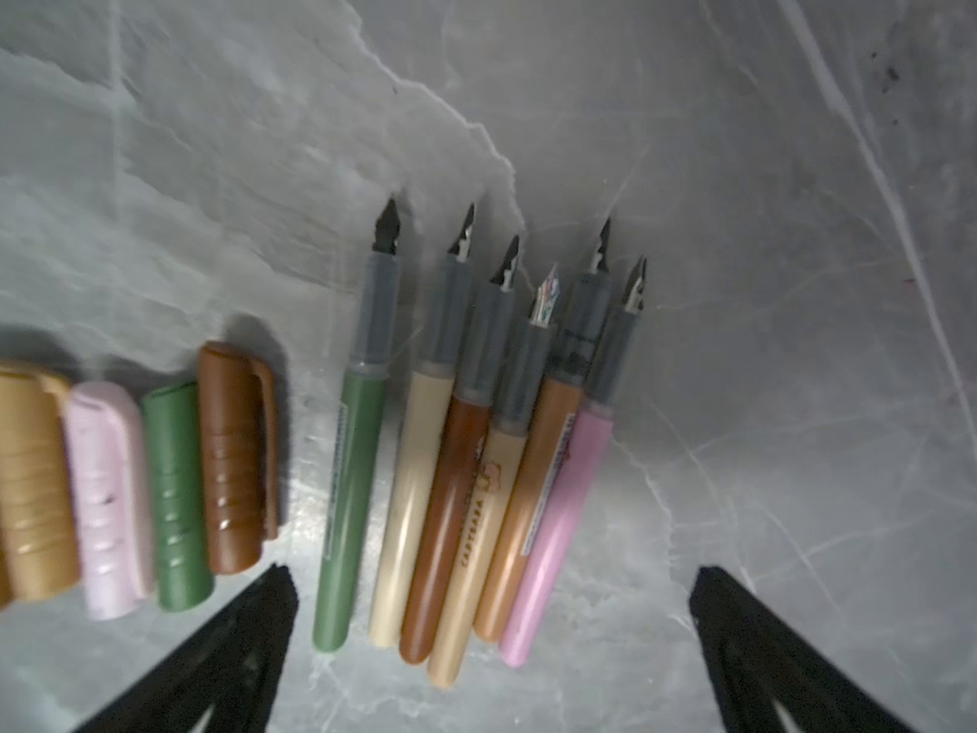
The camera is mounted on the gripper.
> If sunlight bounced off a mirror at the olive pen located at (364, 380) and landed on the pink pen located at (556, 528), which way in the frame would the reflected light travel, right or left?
right
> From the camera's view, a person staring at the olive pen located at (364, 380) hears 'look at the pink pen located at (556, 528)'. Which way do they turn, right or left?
right
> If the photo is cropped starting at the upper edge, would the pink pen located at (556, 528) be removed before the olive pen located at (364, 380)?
no
